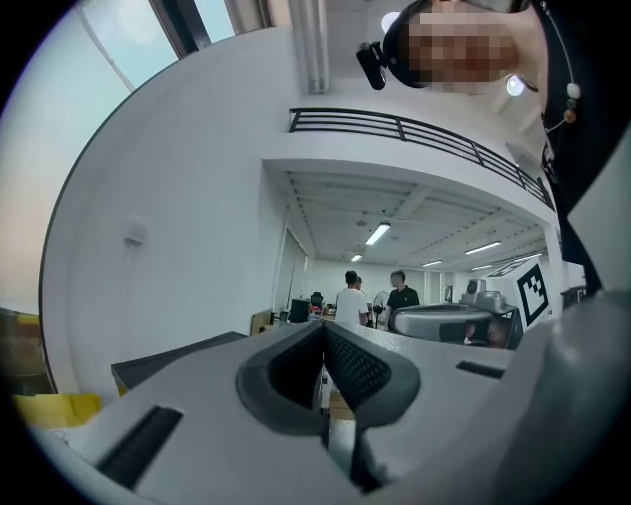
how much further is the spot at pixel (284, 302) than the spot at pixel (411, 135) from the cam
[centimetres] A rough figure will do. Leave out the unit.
190
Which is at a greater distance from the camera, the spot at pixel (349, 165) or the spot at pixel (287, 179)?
spot at pixel (287, 179)
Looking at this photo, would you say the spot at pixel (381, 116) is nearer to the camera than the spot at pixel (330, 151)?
nope
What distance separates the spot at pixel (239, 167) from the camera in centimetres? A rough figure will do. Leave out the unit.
110
